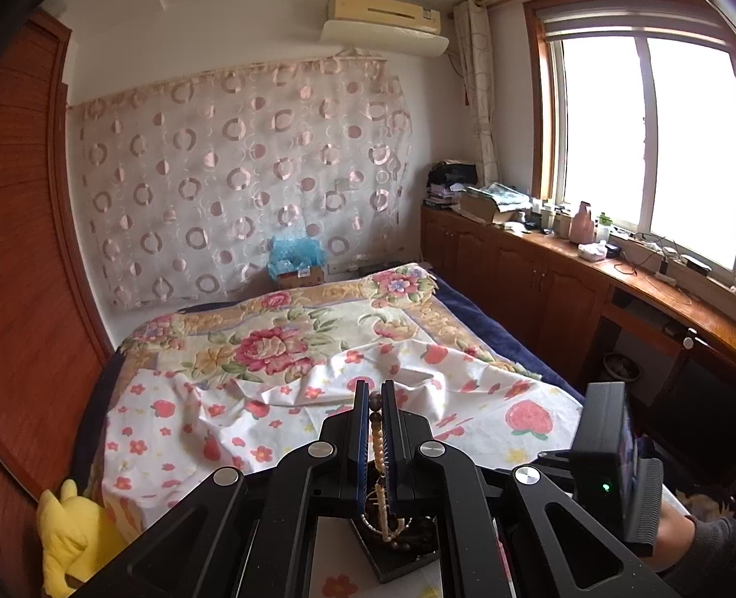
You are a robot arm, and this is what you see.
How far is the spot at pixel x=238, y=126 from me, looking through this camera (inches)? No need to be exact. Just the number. 60
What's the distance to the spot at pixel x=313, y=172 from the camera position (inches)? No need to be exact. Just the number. 73
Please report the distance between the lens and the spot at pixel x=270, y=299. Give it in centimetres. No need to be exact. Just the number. 133
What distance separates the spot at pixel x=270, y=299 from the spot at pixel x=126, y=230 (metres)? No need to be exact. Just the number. 1.19
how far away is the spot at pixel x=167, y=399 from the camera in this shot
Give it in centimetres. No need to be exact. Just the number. 75
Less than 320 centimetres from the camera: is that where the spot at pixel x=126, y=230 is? yes
